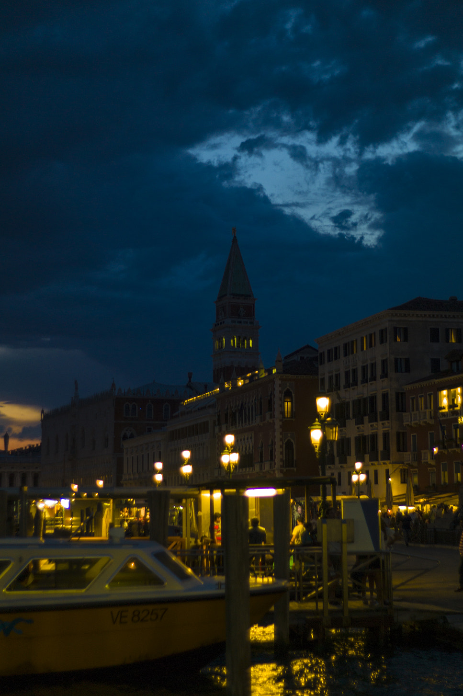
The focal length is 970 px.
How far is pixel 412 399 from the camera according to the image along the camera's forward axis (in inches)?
2801

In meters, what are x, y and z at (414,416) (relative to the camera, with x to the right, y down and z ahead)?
(13.28, 4.93, 69.79)

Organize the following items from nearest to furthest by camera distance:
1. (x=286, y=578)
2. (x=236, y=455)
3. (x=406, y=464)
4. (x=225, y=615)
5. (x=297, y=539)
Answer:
(x=225, y=615) → (x=286, y=578) → (x=297, y=539) → (x=236, y=455) → (x=406, y=464)

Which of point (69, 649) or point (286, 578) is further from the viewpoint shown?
point (286, 578)

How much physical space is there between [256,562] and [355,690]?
780cm

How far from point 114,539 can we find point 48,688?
236 centimetres

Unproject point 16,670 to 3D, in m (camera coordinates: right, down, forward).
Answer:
(-3.12, 4.68, 14.12)

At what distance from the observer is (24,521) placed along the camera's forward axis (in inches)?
1055

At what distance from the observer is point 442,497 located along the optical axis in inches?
2235

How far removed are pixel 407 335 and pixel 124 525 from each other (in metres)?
37.4

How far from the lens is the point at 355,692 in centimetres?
1399

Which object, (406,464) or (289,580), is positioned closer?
(289,580)

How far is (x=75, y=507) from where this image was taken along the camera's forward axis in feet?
137

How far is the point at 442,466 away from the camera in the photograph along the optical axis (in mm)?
65701

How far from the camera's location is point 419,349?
7288cm

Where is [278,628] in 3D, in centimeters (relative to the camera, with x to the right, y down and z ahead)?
(81, 486, 1673)

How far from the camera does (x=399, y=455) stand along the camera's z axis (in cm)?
7125

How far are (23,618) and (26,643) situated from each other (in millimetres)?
372

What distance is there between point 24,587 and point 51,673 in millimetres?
1301

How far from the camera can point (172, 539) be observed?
3050 centimetres

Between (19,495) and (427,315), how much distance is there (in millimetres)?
51526

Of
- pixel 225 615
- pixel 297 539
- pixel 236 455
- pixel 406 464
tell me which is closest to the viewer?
pixel 225 615

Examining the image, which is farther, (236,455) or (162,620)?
(236,455)
